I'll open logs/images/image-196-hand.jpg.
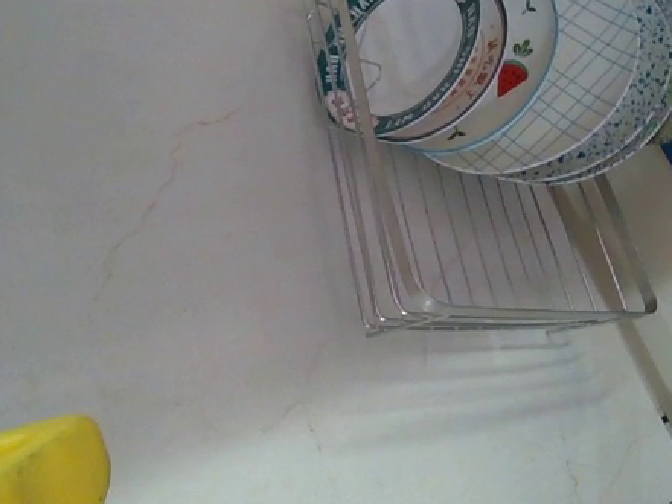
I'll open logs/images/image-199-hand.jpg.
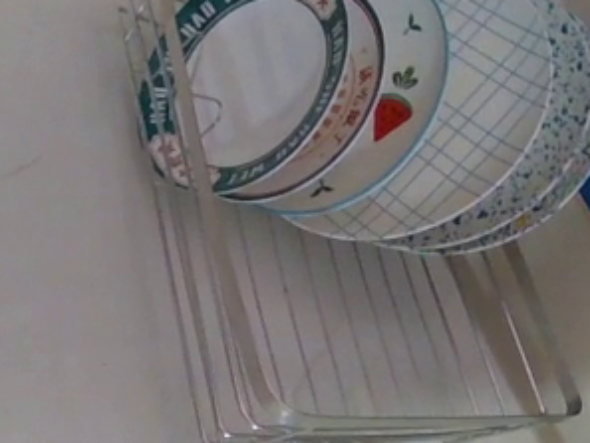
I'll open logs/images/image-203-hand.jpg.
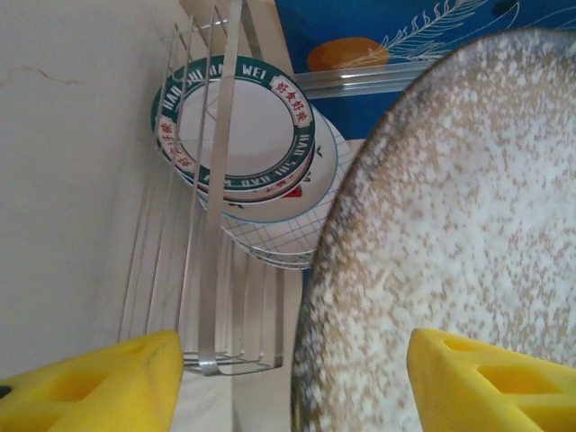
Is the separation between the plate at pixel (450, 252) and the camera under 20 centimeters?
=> yes
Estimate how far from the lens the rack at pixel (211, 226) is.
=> approximately 28.5 centimeters
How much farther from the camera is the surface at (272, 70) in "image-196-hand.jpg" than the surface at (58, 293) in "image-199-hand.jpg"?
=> 9.5 centimeters
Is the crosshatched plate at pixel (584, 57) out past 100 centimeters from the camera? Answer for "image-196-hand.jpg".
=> no
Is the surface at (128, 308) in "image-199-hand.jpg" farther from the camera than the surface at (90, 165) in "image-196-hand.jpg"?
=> yes
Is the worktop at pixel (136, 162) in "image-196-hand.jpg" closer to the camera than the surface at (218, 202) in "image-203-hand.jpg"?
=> no
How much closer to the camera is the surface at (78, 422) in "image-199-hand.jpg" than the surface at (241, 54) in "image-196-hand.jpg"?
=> 12.5 centimeters
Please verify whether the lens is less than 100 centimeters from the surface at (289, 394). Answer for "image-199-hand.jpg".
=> yes
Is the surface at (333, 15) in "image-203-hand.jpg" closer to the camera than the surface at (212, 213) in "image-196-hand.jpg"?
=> no
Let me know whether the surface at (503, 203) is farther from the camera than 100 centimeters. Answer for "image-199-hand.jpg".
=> no
